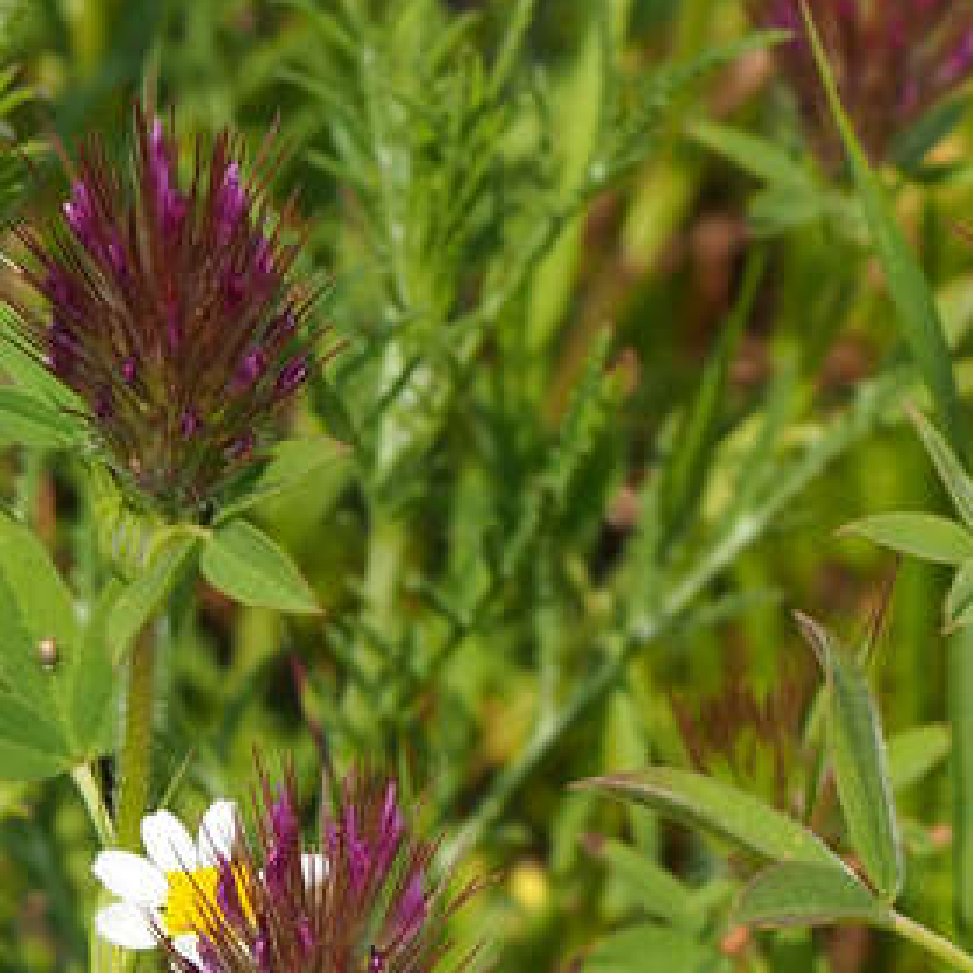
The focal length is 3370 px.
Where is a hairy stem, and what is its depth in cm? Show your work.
Location: (138, 733)
Opposite edges: (127, 845), (148, 621)
Apparent span = √((148 - 127)² + (845 - 621)²) = 225 px
Actual span ≈ 1.2 cm
Distance from the camera = focal length · actual span / apparent span = 3370 · 1.2 / 225 = 18.0 cm
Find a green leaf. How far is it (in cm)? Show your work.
Location: (894, 260)
Opposite edges: (799, 5), (960, 442)
Apparent span = √((960 - 799)² + (442 - 5)²) = 466 px
Actual span ≈ 2.9 cm
Distance from the camera = focal length · actual span / apparent span = 3370 · 2.9 / 466 = 21.0 cm
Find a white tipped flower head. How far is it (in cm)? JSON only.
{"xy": [166, 883], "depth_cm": 18.0}
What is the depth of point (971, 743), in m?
0.213
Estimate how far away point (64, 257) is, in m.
0.181
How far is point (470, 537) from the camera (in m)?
0.242
